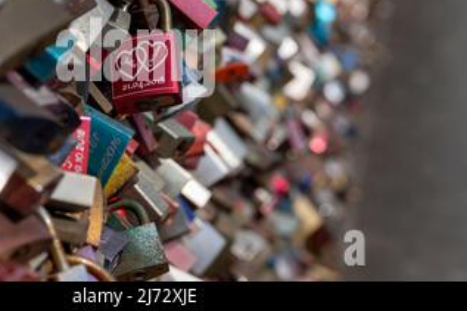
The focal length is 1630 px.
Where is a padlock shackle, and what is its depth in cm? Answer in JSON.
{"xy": [56, 243], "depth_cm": 77.5}
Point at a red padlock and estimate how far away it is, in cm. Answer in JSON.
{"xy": [148, 67], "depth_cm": 86.5}
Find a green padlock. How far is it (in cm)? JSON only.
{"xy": [139, 245], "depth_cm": 86.5}
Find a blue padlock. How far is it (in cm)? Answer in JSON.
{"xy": [106, 145], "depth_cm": 85.0}
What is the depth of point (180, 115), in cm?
97.5
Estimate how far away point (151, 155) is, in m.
0.953
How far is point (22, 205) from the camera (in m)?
0.732
